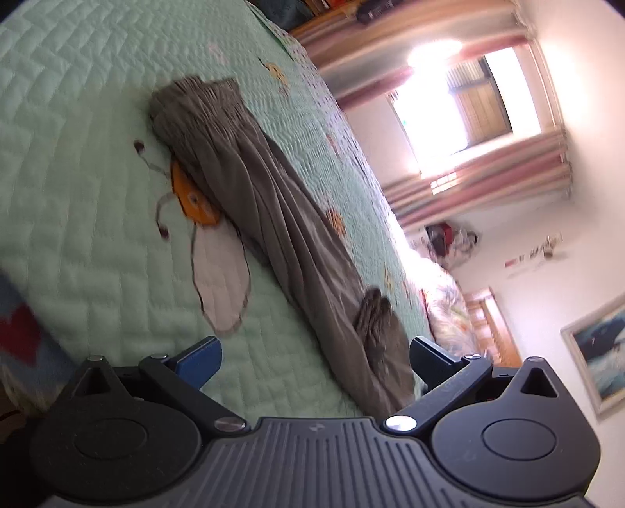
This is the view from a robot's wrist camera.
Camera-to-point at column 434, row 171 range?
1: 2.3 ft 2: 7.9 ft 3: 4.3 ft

2

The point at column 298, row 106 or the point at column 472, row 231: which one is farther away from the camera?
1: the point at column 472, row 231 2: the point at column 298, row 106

1

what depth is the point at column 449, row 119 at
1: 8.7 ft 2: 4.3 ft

1

